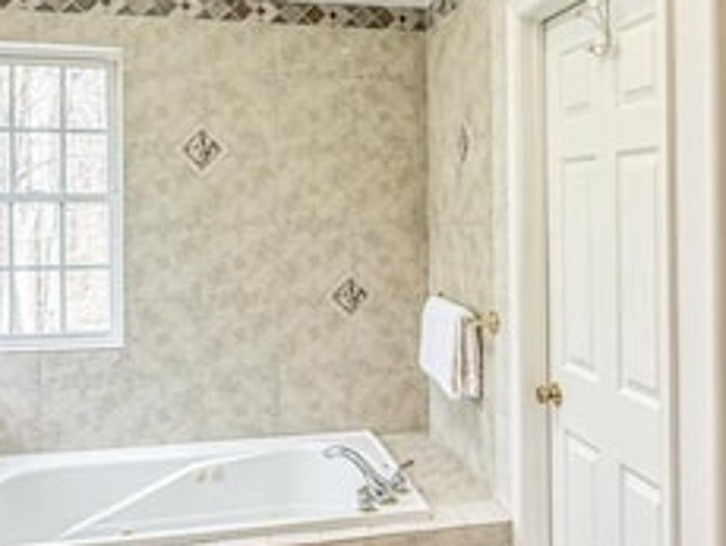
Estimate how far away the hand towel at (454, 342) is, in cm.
288.5
